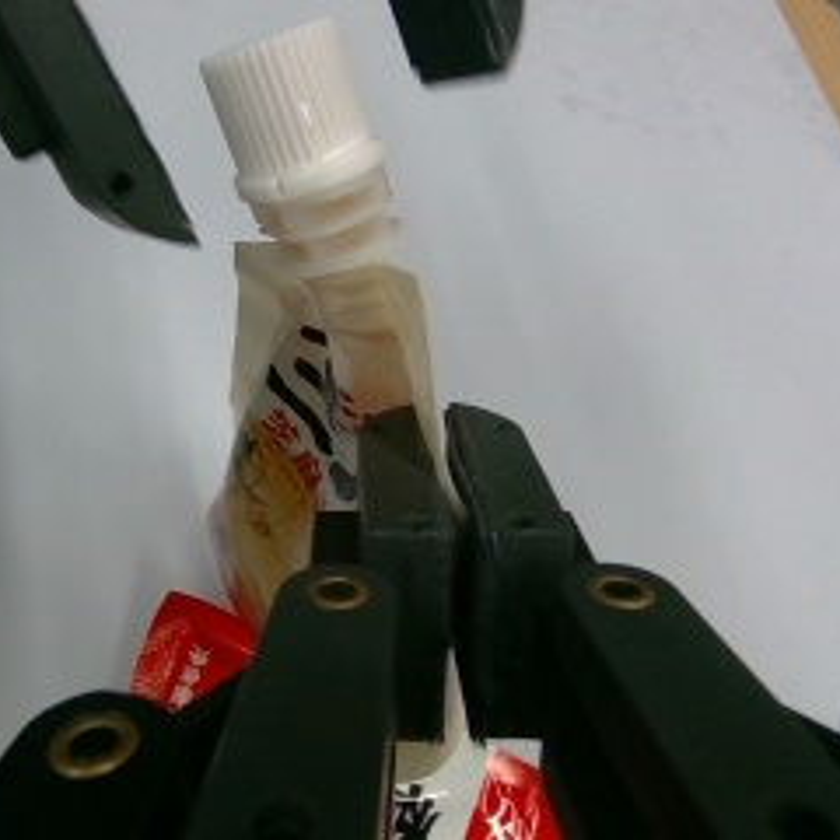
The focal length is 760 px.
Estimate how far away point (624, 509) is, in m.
0.310
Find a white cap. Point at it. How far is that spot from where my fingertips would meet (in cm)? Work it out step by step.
Where the fingertips would meet: pixel (426, 463), depth ≈ 11.2 cm
White cap: pixel (302, 145), depth ≈ 9.0 cm
Ahead = object depth - fingertip depth = 9.0 - 11.2 = -2.2 cm
Right of the fingertips ≈ -1.6 cm
Down from the fingertips ≈ -3.9 cm
Straight-line distance = √(ahead² + right² + down²) = √((-2.2)² + (-1.6)² + (-3.9)²) = 4.8 cm
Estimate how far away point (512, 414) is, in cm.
31.5
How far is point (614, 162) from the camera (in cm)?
38.8
